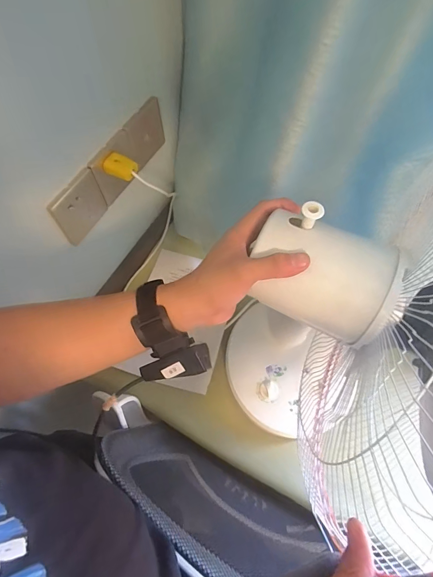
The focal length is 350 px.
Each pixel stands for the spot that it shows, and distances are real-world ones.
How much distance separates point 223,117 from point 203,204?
0.562 ft

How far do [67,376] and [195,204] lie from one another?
0.421 meters

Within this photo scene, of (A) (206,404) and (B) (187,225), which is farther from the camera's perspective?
(B) (187,225)

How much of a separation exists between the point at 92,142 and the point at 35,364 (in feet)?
0.957

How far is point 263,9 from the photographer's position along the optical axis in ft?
1.285

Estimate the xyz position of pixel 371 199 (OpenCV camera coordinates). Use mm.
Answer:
(223, -127, 506)

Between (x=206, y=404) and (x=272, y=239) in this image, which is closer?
(x=272, y=239)

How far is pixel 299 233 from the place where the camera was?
326mm

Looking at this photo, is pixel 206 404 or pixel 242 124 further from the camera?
pixel 206 404

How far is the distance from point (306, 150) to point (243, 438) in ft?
1.524

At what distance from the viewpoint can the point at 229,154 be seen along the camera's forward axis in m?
0.570

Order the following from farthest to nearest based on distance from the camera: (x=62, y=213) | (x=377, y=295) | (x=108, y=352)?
(x=62, y=213), (x=108, y=352), (x=377, y=295)

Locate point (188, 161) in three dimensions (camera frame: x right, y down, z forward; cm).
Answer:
(-4.9, -22.6, 63.0)

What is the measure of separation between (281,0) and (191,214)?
0.375 m

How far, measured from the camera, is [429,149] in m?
0.445

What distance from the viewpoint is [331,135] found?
46.0cm

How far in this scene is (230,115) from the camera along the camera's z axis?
517 mm

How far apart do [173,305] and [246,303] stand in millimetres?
332

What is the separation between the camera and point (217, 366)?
24.76 inches

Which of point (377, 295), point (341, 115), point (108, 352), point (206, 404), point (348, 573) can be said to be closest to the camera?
point (348, 573)

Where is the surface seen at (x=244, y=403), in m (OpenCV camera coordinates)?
(0.048, 0.198, 0.605)

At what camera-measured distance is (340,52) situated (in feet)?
1.216

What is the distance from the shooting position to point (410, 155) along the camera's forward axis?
18.01 inches
